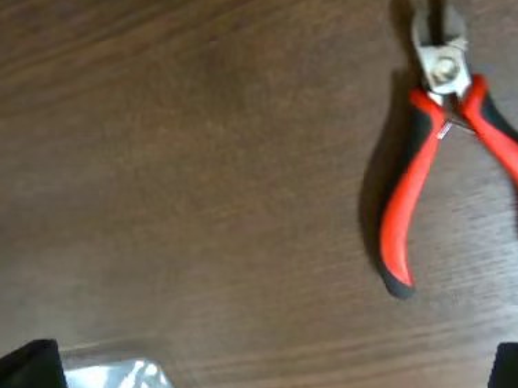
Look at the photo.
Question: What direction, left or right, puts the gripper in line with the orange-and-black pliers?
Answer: The orange-and-black pliers? right.

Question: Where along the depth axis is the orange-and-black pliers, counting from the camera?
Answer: It's 5.7 inches away.

